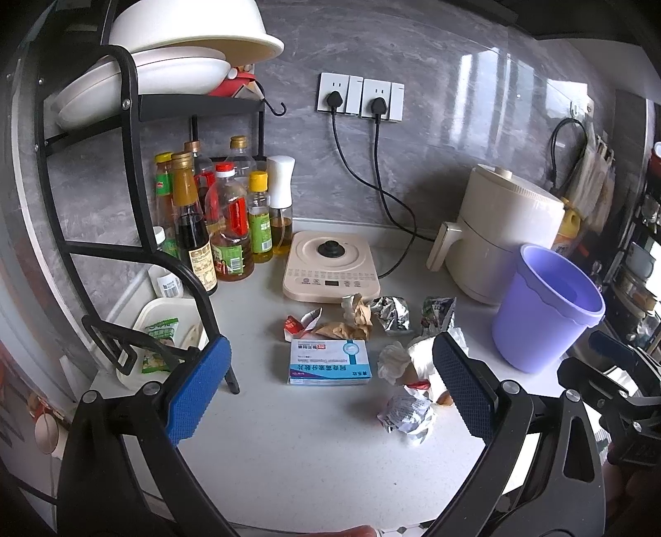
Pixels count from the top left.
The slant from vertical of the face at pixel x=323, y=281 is 89°.
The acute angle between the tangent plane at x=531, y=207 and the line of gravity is 2°.
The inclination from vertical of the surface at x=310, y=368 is 88°.
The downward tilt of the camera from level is 35°.
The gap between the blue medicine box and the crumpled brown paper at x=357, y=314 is 0.024 m.
